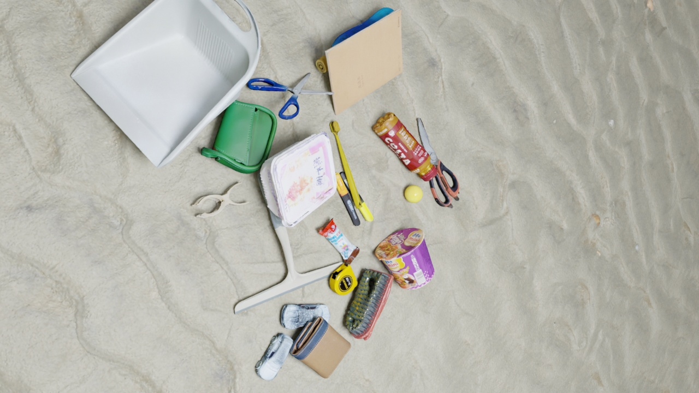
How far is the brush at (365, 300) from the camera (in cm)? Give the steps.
Edge pixels: (379, 271), (354, 337)
Actual size parallel to the image plane ≈ 14.6 cm
Apparent size = √((379 - 354)² + (337 - 271)²) = 71 px
Focal length ≈ 500 px
Depth = focal length · actual size / apparent size = 500 · 14.6 / 71 = 102.8 cm
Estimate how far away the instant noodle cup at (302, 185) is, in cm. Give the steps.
Edge pixels: (264, 198), (333, 158)
Actual size parallel to the image plane ≈ 15.0 cm
Apparent size = √((333 - 264)² + (198 - 158)²) = 80 px
Depth = focal length · actual size / apparent size = 500 · 15.0 / 80 = 93.8 cm
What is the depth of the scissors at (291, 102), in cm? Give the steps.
Edge pixels: (246, 83), (332, 94)
Actual size parallel to the image plane ≈ 16.7 cm
Apparent size = √((332 - 246)² + (94 - 83)²) = 87 px
Depth = focal length · actual size / apparent size = 500 · 16.7 / 87 = 96.0 cm
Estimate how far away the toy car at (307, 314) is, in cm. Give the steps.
Edge pixels: (280, 316), (330, 316)
Actual size parallel to the image plane ≈ 9.8 cm
Apparent size = 330 - 280 = 50 px
Depth = focal length · actual size / apparent size = 500 · 9.8 / 50 = 98.0 cm
